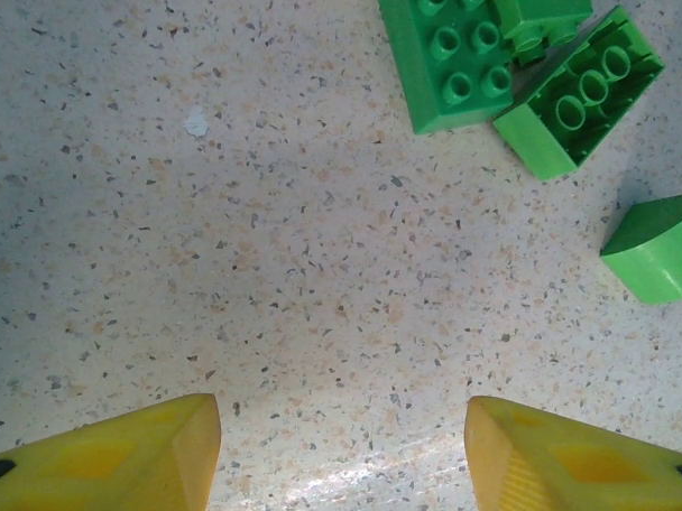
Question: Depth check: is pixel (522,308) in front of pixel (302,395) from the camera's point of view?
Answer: nope

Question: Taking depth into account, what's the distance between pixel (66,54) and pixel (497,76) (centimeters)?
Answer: 14.2

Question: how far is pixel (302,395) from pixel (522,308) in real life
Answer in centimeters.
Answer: 9.3

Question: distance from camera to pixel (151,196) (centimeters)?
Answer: 13.9

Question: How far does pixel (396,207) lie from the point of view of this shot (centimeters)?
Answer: 16.2

